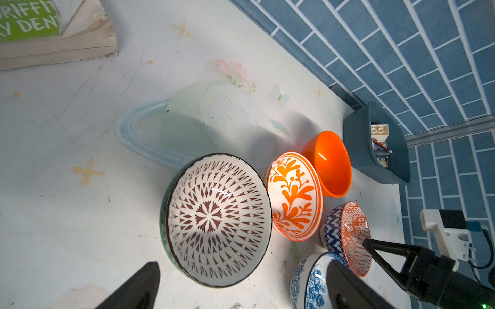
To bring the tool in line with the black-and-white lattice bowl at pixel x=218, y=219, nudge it left.
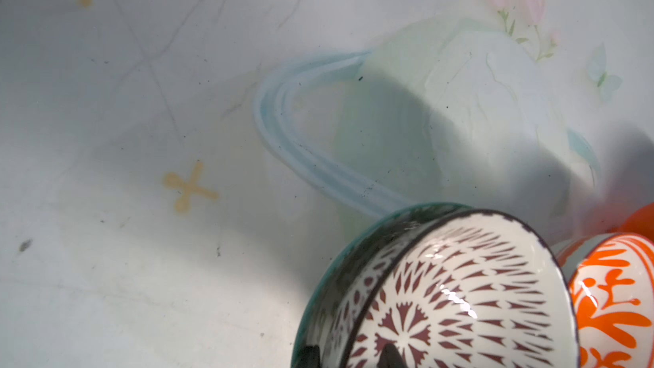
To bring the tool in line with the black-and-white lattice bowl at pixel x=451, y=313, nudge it right.
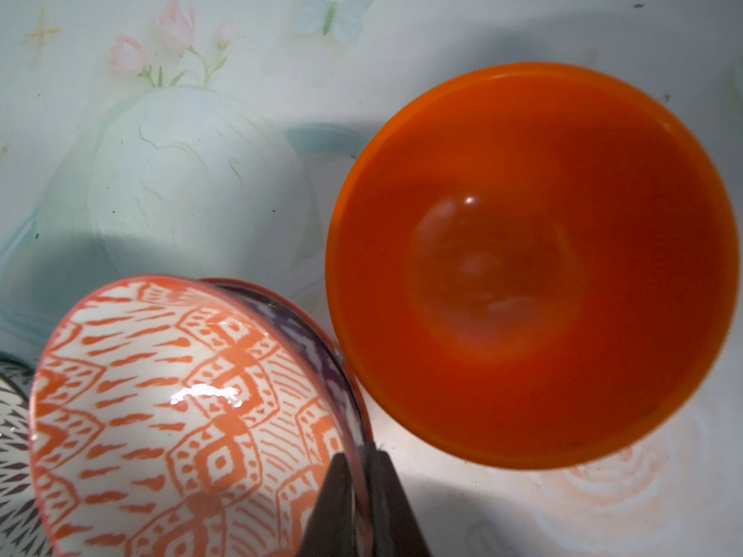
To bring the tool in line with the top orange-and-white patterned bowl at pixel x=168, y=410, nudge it left.
